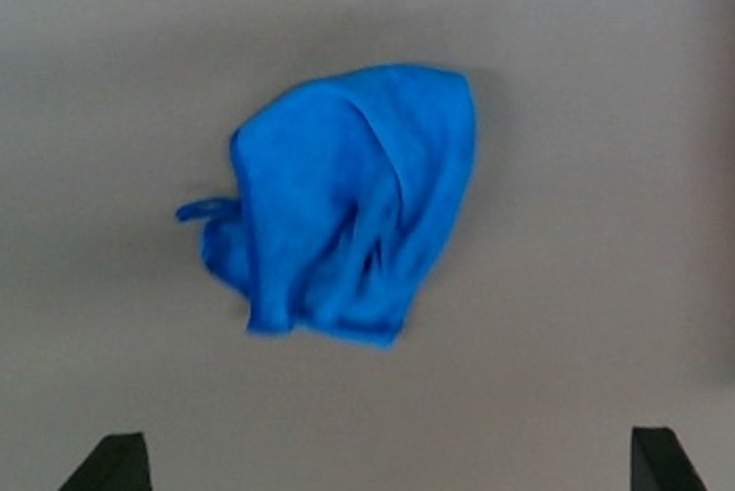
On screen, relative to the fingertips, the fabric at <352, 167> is higher.
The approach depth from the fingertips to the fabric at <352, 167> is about 25 cm.
